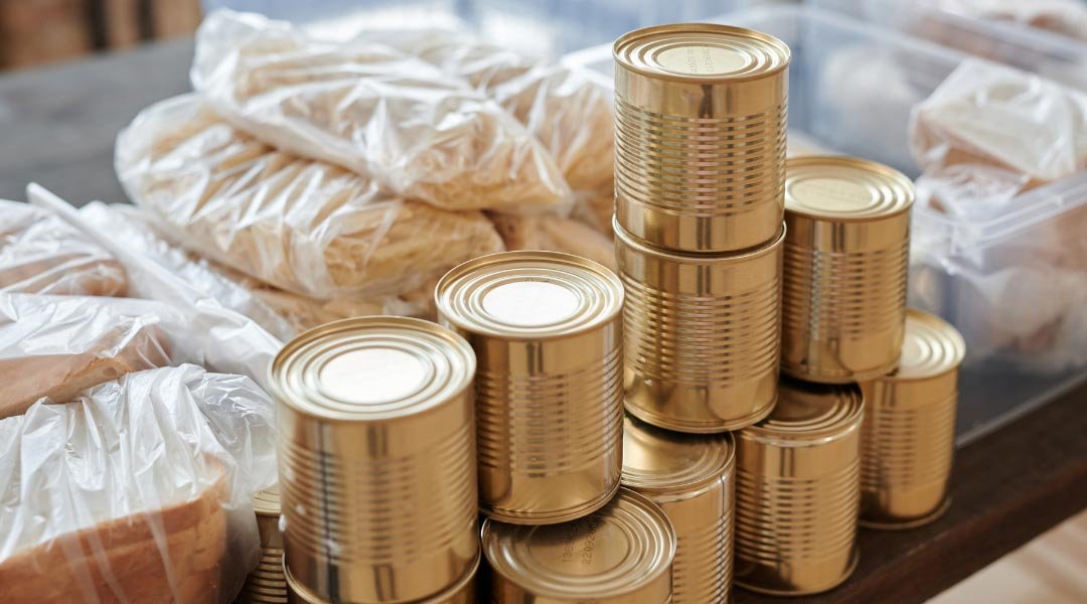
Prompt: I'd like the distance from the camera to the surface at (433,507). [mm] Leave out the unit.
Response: 664

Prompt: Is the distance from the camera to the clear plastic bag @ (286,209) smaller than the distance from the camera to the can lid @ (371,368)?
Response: Nope

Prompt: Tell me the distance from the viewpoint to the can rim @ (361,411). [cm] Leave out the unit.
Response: 65.2

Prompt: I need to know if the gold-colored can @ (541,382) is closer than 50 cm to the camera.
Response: Nope

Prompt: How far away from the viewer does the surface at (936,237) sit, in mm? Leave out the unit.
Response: 911

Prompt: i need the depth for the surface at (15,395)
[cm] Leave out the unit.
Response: 75.0

